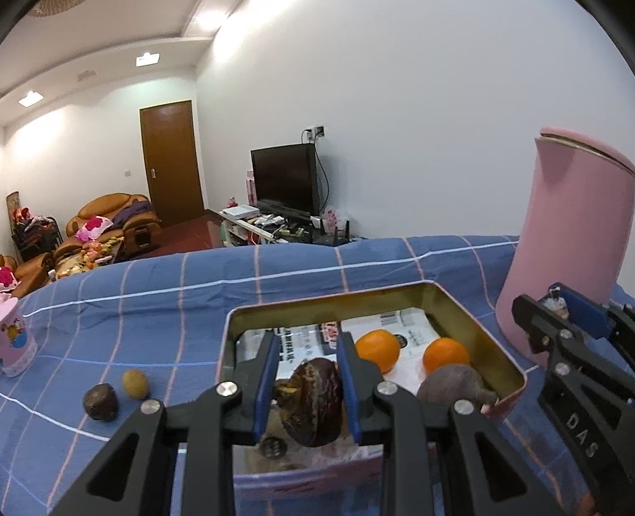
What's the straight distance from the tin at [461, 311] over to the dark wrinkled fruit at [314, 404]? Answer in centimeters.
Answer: Approx. 16.8 cm
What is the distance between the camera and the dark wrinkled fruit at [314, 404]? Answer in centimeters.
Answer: Approx. 8.6 cm
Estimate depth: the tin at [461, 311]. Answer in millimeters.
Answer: Approx. 196 mm
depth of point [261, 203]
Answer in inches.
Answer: Approx. 80.4 in
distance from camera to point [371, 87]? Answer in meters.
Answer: Approx. 1.093 m
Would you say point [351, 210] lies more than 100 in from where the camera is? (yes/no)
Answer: No
